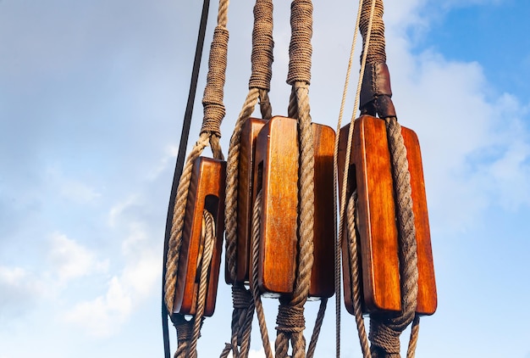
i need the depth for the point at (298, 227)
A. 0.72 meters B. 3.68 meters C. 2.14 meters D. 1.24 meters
D.
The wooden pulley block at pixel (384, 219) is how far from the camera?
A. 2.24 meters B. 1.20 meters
B.
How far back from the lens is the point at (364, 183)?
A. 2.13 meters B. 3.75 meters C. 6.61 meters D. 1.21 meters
D.
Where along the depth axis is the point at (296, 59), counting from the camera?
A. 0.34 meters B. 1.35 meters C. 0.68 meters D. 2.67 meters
B.
